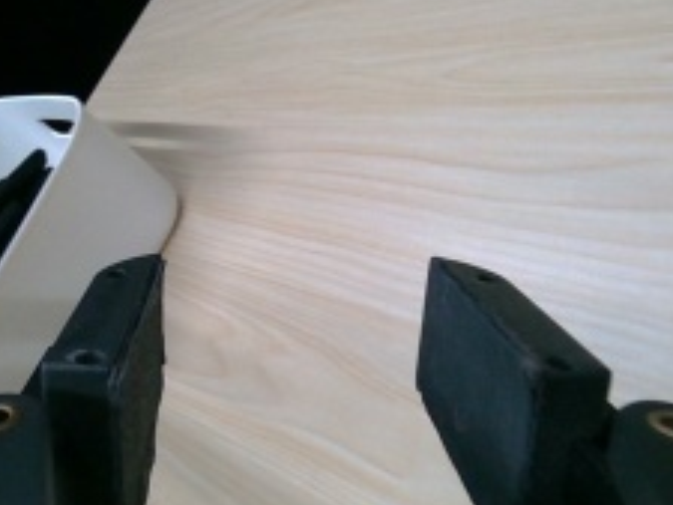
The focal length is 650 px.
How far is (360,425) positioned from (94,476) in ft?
0.691

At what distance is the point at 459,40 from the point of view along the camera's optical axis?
351mm

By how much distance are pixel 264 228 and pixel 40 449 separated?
307mm

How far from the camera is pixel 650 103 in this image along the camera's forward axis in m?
0.274

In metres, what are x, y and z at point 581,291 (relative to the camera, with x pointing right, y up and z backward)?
(0.086, -0.014, -0.251)

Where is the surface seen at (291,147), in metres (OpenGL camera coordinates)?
(-0.028, 0.062, -0.385)

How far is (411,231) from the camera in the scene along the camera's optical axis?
0.307 metres

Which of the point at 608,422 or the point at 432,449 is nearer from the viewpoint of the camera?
the point at 608,422

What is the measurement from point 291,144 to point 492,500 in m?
0.322

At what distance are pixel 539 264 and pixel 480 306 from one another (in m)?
0.187

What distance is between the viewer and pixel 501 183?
293 millimetres

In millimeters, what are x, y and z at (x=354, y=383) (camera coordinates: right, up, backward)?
(7, -56, -283)

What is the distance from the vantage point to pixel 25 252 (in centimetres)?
32.3

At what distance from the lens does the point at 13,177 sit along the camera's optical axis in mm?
388

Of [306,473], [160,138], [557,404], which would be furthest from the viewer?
[160,138]

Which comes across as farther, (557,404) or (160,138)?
(160,138)

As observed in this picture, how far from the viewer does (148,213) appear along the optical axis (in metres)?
0.387

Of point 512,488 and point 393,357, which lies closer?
point 512,488

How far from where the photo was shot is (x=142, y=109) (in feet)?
1.722

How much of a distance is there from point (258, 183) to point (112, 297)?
30.7 centimetres

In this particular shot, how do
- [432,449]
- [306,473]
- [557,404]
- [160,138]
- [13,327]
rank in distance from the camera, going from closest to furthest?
[557,404]
[432,449]
[306,473]
[13,327]
[160,138]

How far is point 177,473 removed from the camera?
310mm

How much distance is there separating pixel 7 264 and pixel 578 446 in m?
0.311
